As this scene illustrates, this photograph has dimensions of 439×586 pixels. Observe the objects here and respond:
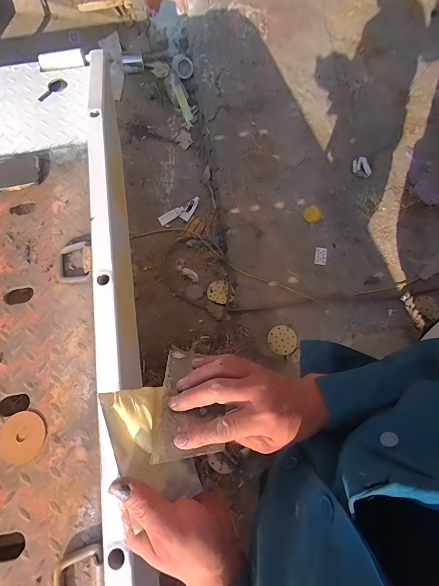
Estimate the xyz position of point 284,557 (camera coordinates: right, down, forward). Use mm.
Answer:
(59, 241, 267)

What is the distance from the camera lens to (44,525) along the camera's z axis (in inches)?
17.32

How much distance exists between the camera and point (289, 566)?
25.6 centimetres

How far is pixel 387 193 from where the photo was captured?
1457 mm

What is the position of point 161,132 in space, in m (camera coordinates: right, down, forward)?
(-0.359, -0.989, 1.800)

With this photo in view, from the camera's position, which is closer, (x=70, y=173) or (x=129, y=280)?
(x=129, y=280)

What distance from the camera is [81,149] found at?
68.1 centimetres

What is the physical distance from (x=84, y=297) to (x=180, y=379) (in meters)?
0.31

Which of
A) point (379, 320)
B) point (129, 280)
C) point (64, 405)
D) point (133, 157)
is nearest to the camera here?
point (64, 405)

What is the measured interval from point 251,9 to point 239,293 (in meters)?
1.63

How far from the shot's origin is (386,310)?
55.55 inches

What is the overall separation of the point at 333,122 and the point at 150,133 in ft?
3.46

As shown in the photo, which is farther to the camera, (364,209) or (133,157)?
(133,157)

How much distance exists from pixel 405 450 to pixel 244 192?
1426 millimetres

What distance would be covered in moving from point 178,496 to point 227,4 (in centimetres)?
228.3

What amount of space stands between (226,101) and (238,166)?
1.304 ft

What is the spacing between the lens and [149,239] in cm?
161.3

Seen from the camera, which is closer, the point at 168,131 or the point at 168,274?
the point at 168,274

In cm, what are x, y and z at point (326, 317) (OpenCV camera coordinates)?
(52.5, 12.0, 143.7)

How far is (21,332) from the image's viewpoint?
1.758 ft

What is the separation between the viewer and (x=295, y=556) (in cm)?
25.9

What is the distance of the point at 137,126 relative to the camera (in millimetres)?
1779

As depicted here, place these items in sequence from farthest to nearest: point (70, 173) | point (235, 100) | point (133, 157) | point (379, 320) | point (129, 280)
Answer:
point (133, 157) > point (235, 100) > point (379, 320) > point (70, 173) > point (129, 280)
